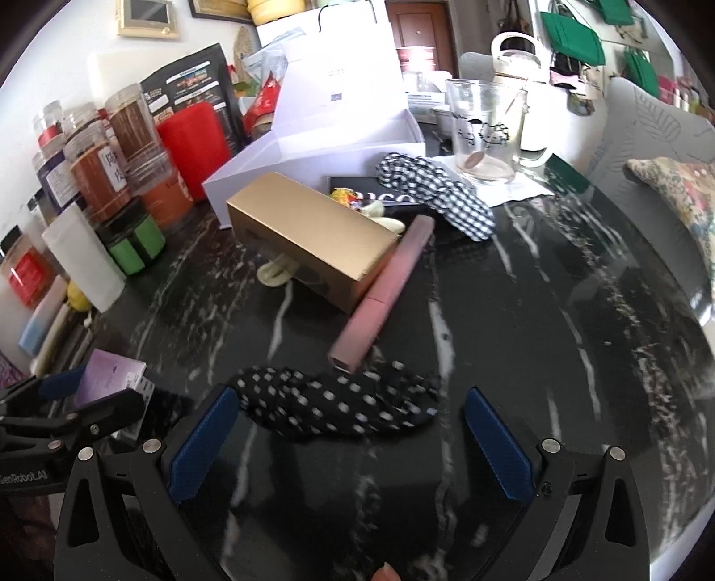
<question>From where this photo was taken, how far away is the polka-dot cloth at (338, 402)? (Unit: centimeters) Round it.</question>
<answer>10 centimeters.</answer>
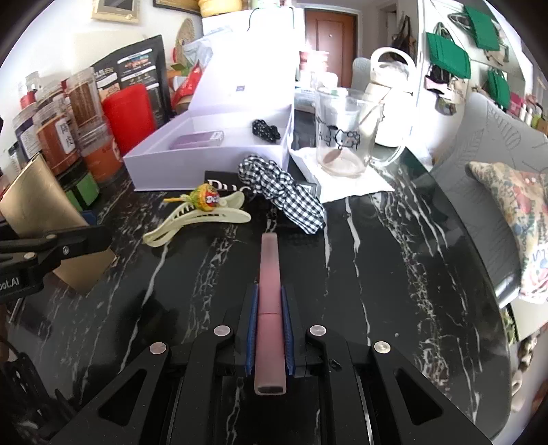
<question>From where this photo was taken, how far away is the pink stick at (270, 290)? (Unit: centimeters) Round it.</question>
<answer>12 centimeters.</answer>
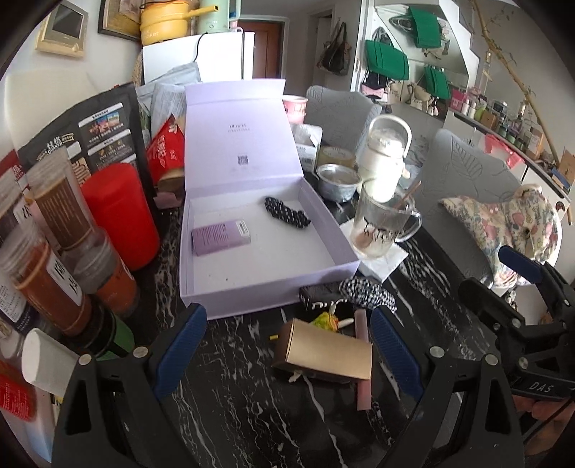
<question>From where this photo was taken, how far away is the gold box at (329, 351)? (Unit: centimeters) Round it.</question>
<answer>19 centimeters.</answer>
